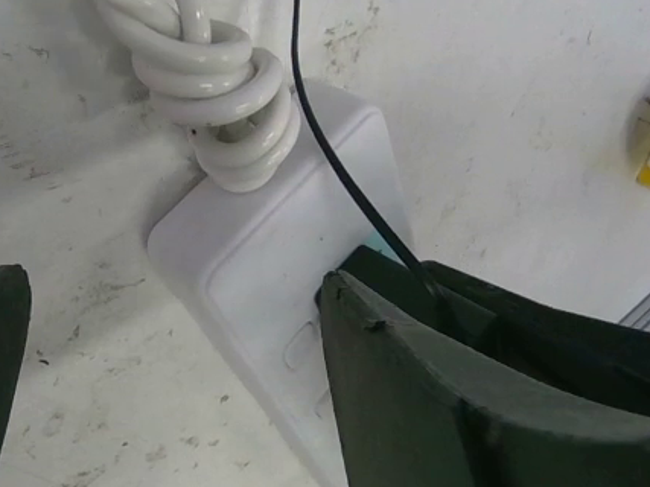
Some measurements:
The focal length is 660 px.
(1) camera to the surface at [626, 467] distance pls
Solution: ~0.051 meters.
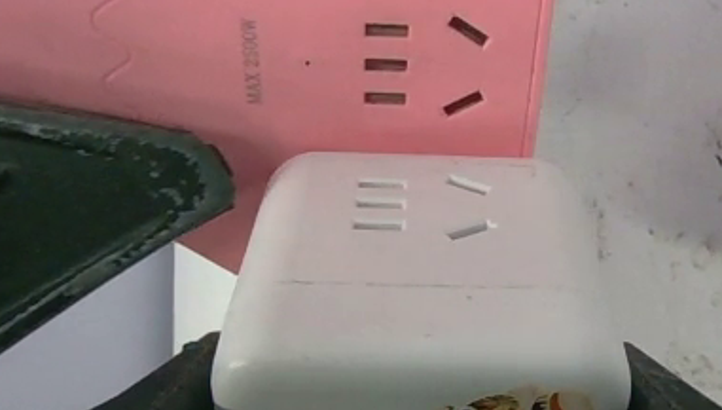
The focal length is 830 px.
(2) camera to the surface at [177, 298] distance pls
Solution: ~0.643 meters.
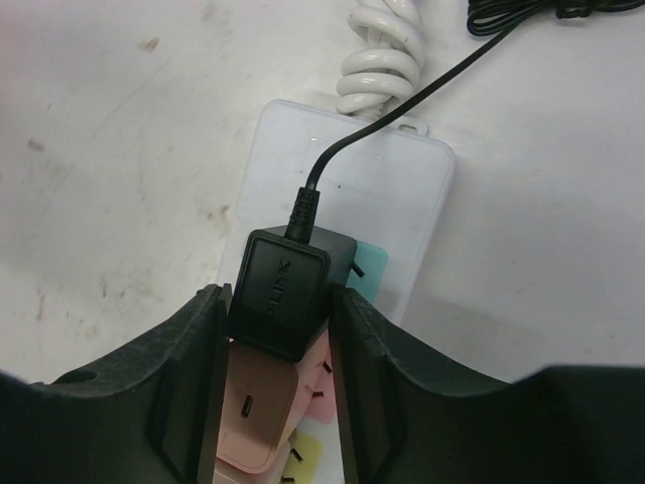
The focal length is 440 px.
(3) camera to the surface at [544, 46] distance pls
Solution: ~0.175 meters.
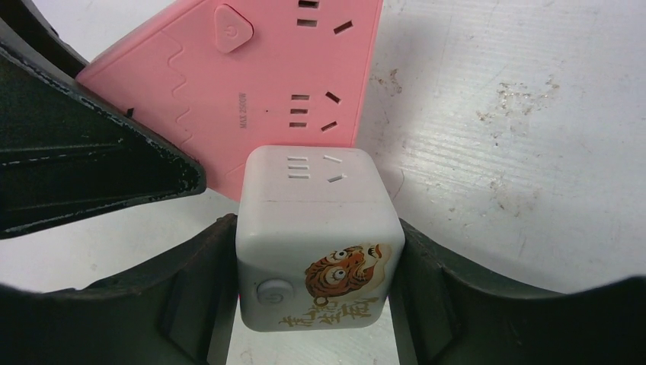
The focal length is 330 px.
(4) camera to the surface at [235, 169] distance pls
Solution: ~0.149 meters.
